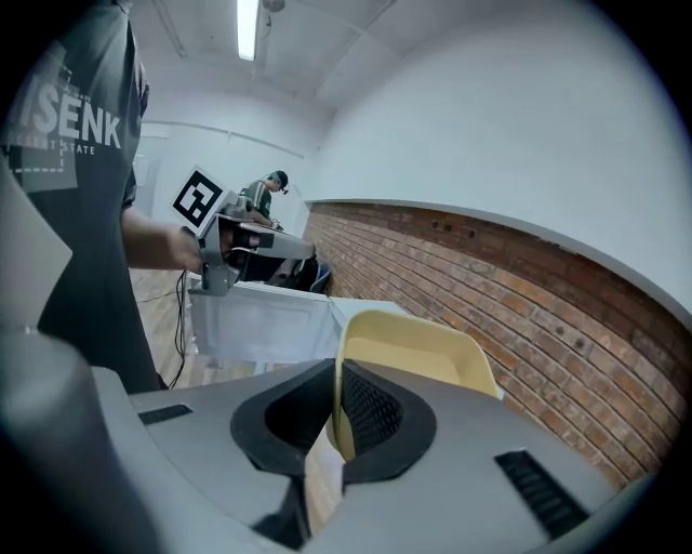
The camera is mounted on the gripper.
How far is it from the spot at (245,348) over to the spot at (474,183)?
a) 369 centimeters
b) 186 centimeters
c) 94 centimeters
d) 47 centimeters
c)
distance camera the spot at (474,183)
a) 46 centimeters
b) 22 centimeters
a)
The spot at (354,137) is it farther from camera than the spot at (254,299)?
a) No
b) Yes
b)
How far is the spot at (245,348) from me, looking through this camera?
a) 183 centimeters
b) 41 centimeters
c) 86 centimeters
b)
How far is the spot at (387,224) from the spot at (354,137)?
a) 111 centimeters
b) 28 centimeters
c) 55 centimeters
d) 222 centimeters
a)
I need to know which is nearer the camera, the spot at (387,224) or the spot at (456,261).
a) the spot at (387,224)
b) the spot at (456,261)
b)
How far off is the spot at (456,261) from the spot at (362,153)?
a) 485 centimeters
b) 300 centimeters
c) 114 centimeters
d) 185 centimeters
c)
